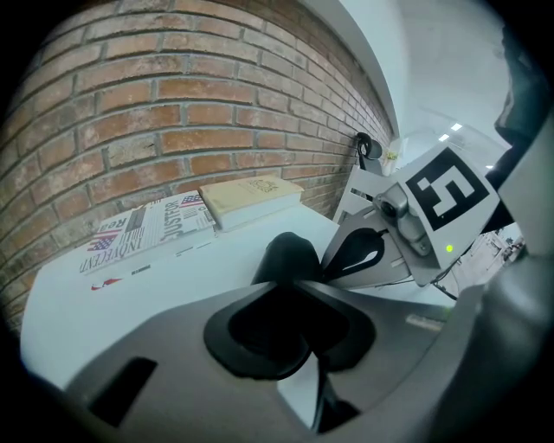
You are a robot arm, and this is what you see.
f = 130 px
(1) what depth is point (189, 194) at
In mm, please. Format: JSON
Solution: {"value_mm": 272}
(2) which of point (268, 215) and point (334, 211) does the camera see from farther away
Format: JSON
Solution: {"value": "point (334, 211)"}
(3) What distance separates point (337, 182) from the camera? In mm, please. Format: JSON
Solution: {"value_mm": 835}
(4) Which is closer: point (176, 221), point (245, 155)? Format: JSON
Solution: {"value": "point (176, 221)"}
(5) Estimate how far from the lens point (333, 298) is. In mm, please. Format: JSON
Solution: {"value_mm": 75}
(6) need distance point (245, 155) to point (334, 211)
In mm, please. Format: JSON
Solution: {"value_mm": 907}
